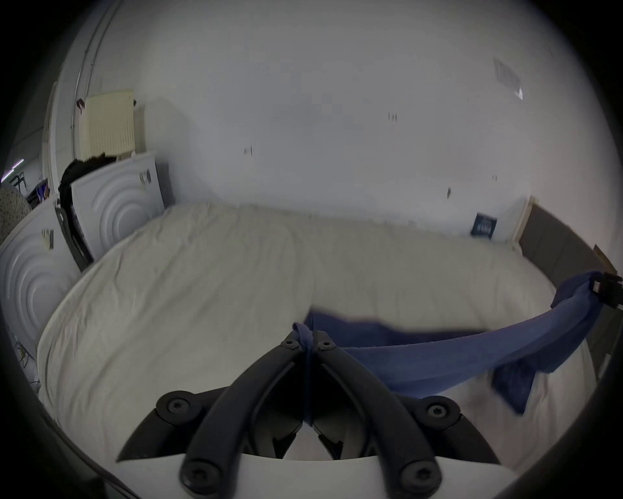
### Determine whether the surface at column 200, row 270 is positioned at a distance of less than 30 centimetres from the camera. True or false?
False

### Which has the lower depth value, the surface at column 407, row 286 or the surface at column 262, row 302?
surface at column 262, row 302

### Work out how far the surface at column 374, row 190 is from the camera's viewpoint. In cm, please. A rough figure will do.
77

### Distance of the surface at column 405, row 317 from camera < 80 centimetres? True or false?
True

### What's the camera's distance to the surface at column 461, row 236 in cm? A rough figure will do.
70

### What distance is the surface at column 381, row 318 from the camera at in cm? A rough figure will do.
33

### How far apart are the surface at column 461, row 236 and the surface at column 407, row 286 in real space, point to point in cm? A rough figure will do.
59

